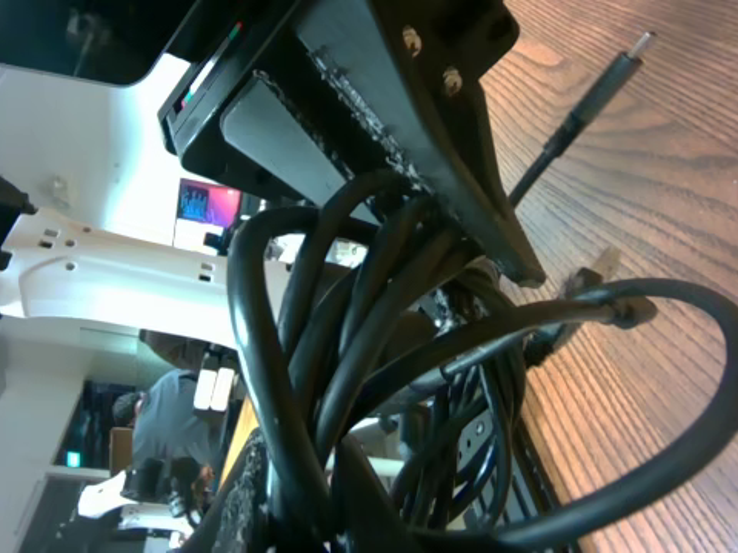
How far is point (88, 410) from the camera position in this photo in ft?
12.682

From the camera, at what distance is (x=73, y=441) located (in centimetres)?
369.7

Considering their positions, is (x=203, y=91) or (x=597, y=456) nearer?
(x=203, y=91)

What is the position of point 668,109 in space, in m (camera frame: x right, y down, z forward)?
(0.167, -0.094, 0.295)

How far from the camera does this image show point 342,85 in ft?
0.365

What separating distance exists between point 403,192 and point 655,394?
0.221 metres

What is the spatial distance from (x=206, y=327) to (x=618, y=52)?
338 millimetres

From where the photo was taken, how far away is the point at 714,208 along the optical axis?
25.7cm

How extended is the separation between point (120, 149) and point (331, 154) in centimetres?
397.8

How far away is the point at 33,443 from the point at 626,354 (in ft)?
14.276

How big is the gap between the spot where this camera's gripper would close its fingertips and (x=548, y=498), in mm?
268

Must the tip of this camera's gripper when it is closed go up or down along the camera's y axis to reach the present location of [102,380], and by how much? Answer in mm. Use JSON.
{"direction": "down", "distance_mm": 844}

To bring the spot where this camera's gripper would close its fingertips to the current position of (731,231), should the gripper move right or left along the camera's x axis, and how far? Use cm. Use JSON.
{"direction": "right", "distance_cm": 17.7}

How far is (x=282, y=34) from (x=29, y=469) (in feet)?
14.252

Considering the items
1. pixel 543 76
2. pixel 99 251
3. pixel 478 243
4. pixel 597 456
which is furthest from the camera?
pixel 543 76

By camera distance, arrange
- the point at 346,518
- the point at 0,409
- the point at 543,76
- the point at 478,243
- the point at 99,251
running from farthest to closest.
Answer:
the point at 0,409
the point at 543,76
the point at 99,251
the point at 478,243
the point at 346,518

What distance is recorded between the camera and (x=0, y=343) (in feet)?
12.348

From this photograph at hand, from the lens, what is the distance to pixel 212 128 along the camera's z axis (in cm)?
13.2

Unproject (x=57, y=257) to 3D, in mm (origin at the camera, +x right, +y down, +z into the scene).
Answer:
(-201, -12, 304)

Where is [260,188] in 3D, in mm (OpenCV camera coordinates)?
(-35, -29, 159)

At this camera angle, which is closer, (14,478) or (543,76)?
(543,76)

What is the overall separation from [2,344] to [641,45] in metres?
4.717

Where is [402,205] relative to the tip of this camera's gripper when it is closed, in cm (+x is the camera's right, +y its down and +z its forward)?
(1.6, -5.0, 1.7)

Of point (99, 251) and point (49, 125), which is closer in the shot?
point (99, 251)

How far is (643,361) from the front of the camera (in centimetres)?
27.7

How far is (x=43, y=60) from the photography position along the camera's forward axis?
10.3cm

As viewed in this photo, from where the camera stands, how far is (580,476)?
0.986ft
